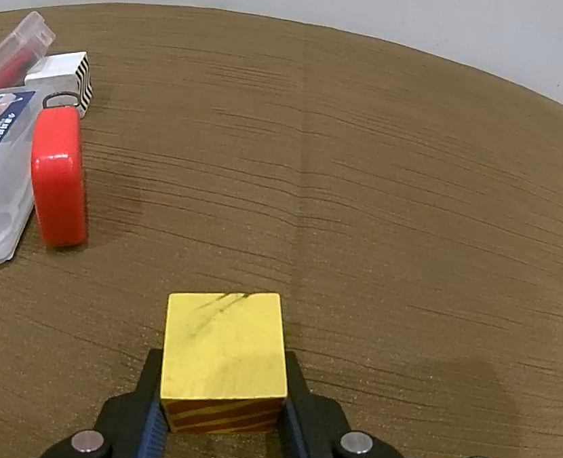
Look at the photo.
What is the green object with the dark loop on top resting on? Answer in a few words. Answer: It's red, on a brown surface.
The point at (497, 366) is how far from the camera? (in cm) Roughly is fine. Digits only. Answer: 14
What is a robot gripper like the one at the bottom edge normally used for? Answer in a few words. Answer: Grasping and moving objects.
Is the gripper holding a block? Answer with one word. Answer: Yes
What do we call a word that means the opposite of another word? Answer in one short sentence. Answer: It is called an antonym.
I want the one farther from the camera, the red case at (57, 184) or the striped box at (64, 79). Answer: striped box
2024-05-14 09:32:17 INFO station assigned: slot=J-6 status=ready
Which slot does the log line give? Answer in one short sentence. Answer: The log line gives slot J-6.
Relative to the camera, is the point at (453, 228) nearer than the point at (28, 111)? Answer: no
How far from the camera would you say the yellow cube at (225, 357) is? (in cm) Roughly is fine. Digits only. Answer: 10
